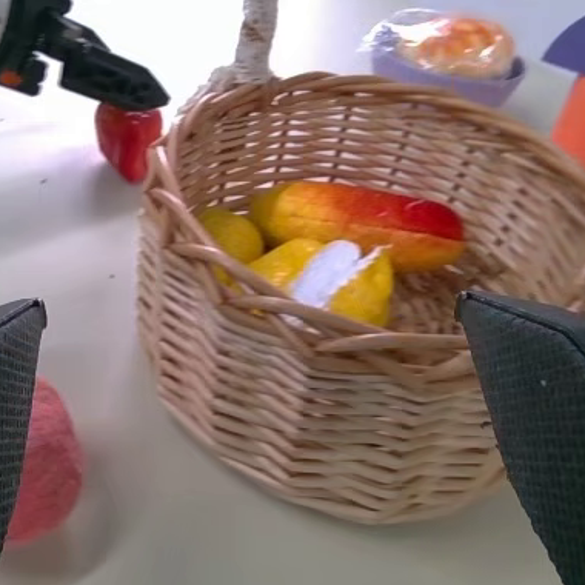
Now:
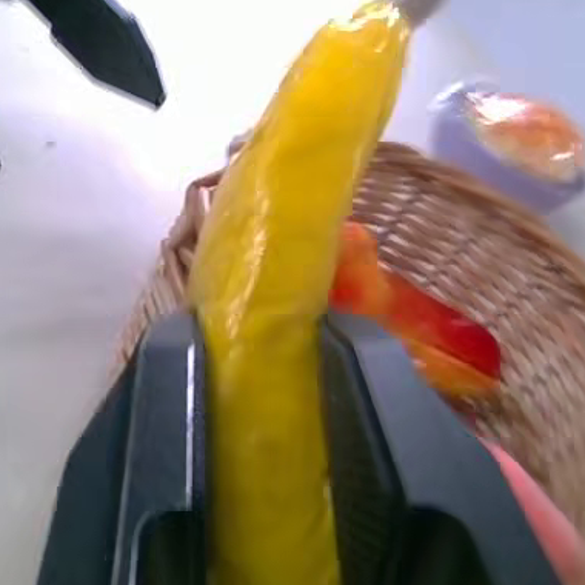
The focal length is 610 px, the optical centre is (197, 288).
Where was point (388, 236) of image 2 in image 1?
[340, 155]
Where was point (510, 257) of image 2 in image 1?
[440, 133]
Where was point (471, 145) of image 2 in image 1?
[408, 69]
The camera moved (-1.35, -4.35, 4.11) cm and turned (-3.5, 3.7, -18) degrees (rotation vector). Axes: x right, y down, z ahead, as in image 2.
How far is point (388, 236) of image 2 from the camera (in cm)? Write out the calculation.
Match in image 1: (340, 155)
Lens distortion: small
With the camera's turn undone = (340, 155) rotated by (3.5, -3.7, 18) degrees = (341, 163)
Shift in y = 163 - 236 = -73 px
Pixels from centre = 163 - 288 = -125 px
Depth = (focal length * move down - pixels from centre * move ahead) / shift = (610 * (-4.35) - (-125) * 4.11) / (-73) = (-2653.5 - (-513.75)) / (-73) = -2139.75 / (-73) = 29.3 cm
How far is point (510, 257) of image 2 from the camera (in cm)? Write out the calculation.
Match in image 1: (440, 133)
Lens distortion: small
With the camera's turn undone = (440, 133) rotated by (3.5, -3.7, 18) degrees = (440, 174)
Shift in y = 174 - 257 = -83 px
Pixels from centre = 174 - 288 = -114 px
Depth = (focal length * move down - pixels from centre * move ahead) / shift = (610 * (-4.35) - (-114) * 4.11) / (-83) = (-2653.5 - (-468.54)) / (-83) = -2184.96 / (-83) = 26.3 cm
